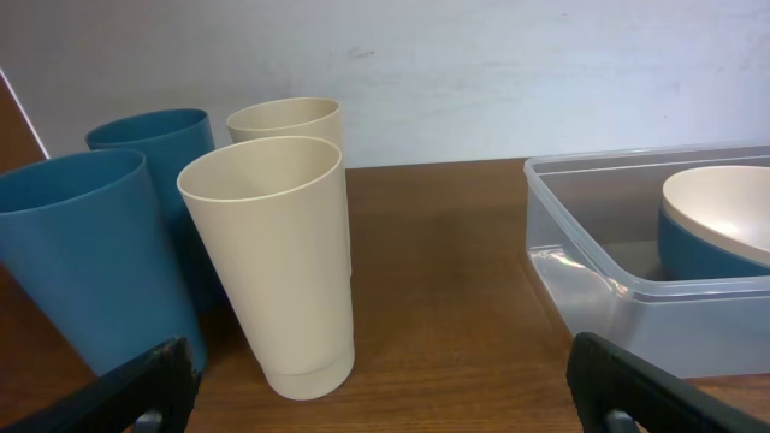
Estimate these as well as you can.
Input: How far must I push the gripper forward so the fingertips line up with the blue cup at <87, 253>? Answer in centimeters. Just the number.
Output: 10.9
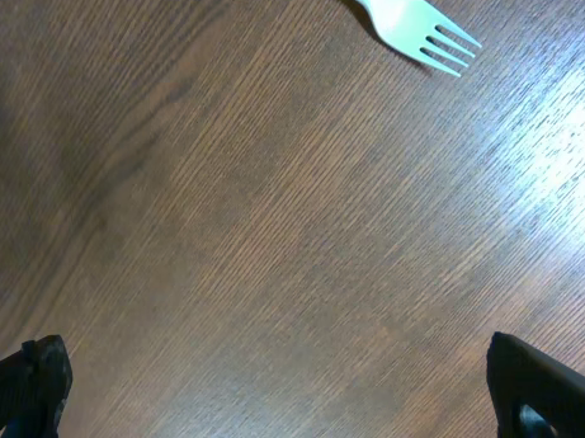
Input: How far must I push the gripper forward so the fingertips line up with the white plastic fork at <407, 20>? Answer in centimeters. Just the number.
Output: 15.4
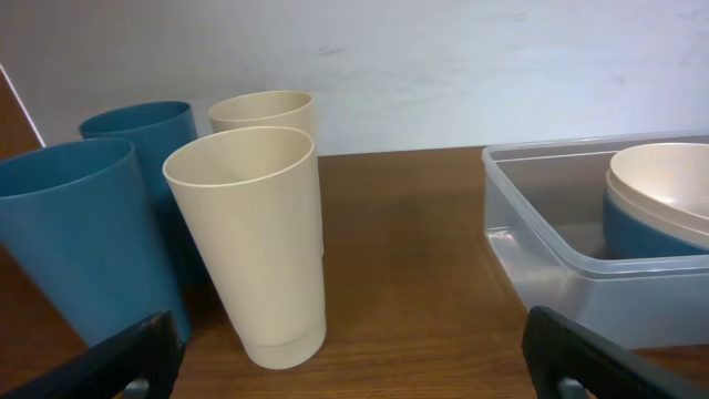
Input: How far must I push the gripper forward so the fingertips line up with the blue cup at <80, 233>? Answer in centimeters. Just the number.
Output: 10.9
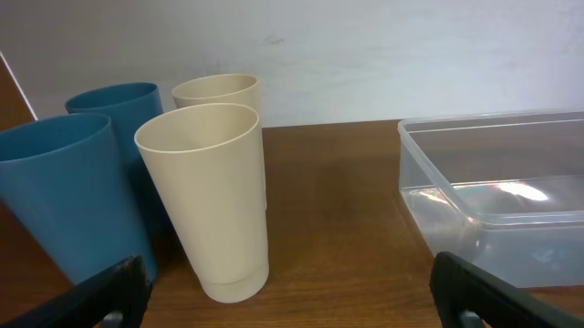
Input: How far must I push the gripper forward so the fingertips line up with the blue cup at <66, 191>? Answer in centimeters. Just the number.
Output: 10.9
